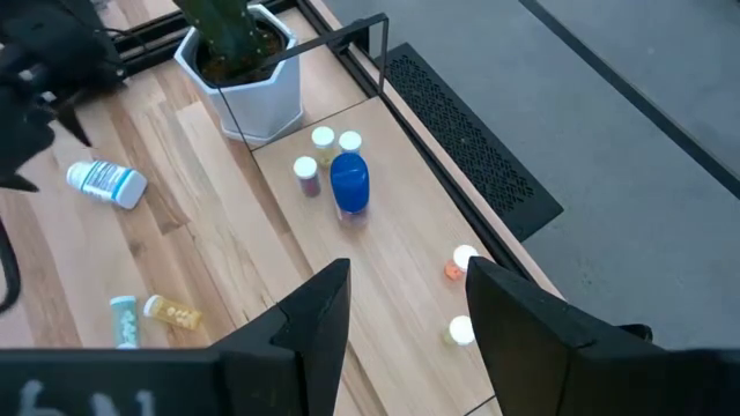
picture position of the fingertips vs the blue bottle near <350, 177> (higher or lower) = lower
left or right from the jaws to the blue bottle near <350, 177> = left
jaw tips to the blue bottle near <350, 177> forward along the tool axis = 11 in
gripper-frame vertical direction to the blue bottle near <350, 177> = down
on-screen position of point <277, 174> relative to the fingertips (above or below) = above
